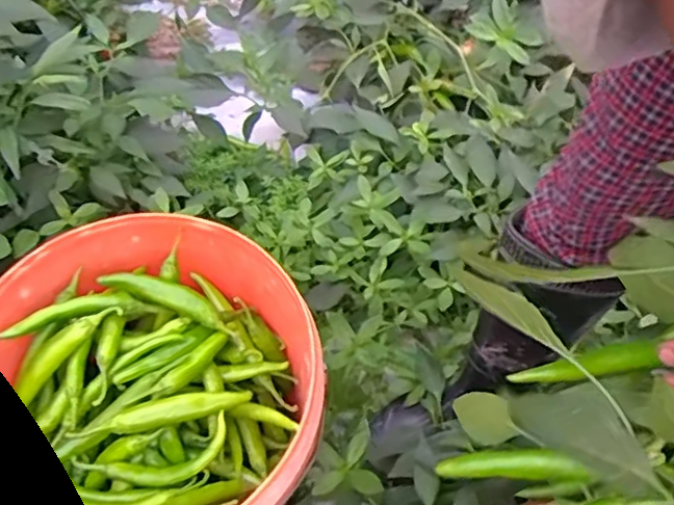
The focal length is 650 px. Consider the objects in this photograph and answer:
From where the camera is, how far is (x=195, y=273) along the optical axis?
68.0 cm

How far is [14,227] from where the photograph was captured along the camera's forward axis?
3.042 ft

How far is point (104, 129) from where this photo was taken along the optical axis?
910 mm

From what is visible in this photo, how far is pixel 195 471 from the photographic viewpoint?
0.580 m

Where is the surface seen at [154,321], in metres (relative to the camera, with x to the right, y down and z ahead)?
(-0.183, 0.069, 0.650)

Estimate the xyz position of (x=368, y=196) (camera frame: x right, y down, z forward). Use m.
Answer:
(0.045, -0.080, 0.931)

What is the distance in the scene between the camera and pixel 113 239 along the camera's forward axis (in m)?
0.631

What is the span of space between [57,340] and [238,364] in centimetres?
16.7

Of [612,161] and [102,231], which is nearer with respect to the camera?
[612,161]

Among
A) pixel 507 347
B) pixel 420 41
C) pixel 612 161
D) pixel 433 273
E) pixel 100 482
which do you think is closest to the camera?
pixel 612 161

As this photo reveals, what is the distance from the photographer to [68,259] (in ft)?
2.025

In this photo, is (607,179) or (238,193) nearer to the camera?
(607,179)

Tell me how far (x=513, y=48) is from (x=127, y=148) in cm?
58.7

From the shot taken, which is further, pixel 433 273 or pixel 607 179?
pixel 433 273

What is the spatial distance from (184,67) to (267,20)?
0.711ft

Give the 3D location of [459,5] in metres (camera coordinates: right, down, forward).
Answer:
(0.246, -0.498, 1.309)

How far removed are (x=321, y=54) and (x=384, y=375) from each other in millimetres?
797

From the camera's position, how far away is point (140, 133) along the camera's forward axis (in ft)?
3.114

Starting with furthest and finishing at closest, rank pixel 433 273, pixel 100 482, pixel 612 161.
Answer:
1. pixel 433 273
2. pixel 100 482
3. pixel 612 161

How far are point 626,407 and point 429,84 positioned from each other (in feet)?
2.161

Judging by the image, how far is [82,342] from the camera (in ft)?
1.914

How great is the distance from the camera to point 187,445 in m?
0.618

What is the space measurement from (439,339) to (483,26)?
47.3 centimetres
